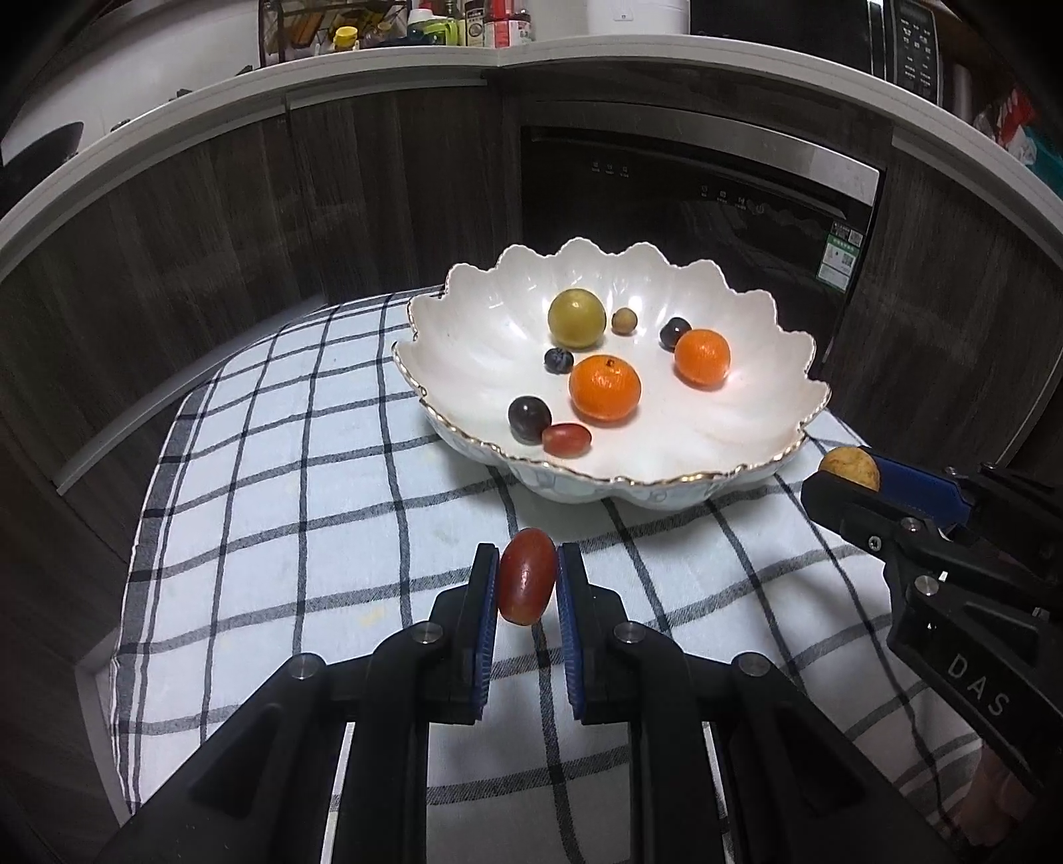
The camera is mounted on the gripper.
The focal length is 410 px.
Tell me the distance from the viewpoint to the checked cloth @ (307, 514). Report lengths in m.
0.228 m
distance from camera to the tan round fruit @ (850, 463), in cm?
11.1 cm
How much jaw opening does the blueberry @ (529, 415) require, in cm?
2.6 cm
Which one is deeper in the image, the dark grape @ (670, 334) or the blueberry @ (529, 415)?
the dark grape
